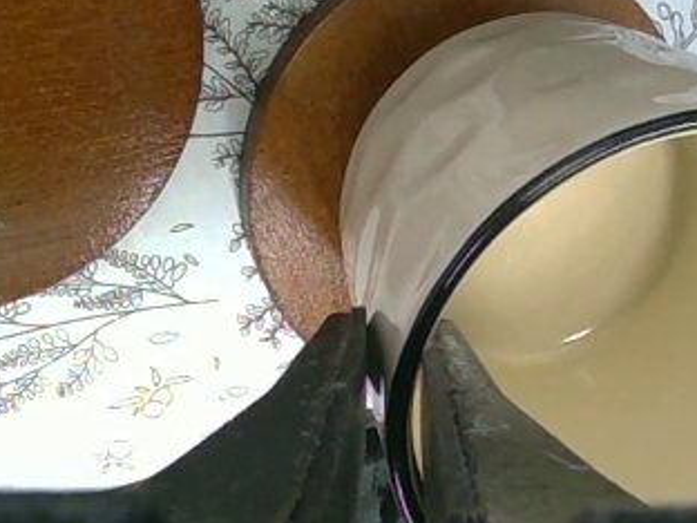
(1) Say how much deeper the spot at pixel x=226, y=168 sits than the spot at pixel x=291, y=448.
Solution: 0.123 meters
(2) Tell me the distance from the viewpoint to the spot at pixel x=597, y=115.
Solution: 0.130 meters
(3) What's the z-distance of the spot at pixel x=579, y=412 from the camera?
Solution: 0.191 meters
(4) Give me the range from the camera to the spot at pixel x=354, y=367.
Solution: 0.123 meters
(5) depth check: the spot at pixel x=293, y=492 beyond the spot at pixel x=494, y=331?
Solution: No
